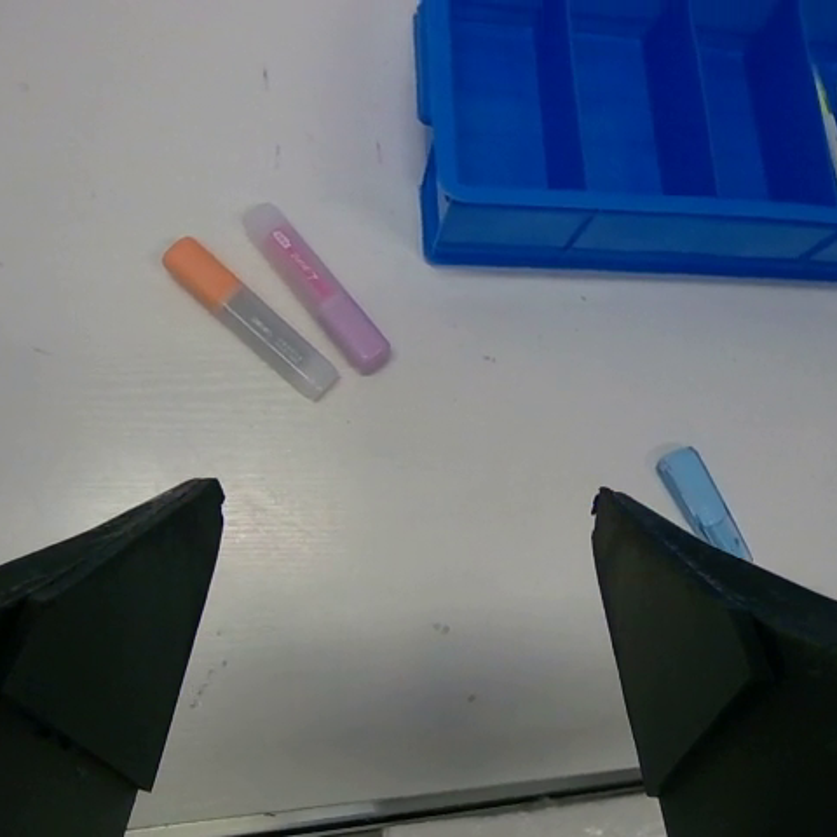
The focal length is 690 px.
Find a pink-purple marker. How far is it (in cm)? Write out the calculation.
Location: (288, 253)
Endpoints: (252, 210), (381, 366)
Span in pixels = sqrt((381 - 252)**2 + (366 - 210)**2) = 202 px
Physical span ~ 12.1 cm
Distance = focal length * physical span / span in pixels = 690 * 12.1 / 202 = 41.3 cm
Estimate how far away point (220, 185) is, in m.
0.413
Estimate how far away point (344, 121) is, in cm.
43.7
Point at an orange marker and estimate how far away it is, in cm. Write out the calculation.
Location: (189, 260)
Endpoints: (171, 246), (328, 390)
Span in pixels = sqrt((328 - 171)**2 + (390 - 246)**2) = 213 px
Physical span ~ 11.8 cm
Distance = focal length * physical span / span in pixels = 690 * 11.8 / 213 = 38.2 cm
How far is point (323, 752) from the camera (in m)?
0.354
